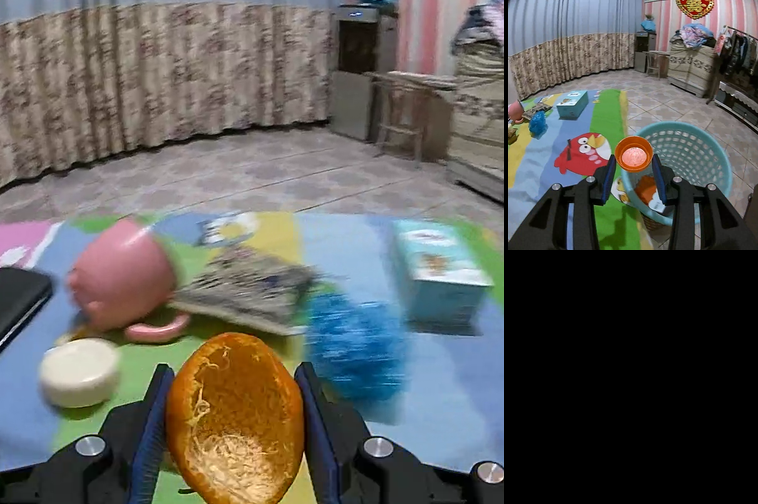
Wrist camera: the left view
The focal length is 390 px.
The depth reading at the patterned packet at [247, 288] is 30.8 cm.
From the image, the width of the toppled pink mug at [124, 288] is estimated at 8.1 cm.
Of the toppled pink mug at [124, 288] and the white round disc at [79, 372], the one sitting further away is the toppled pink mug.
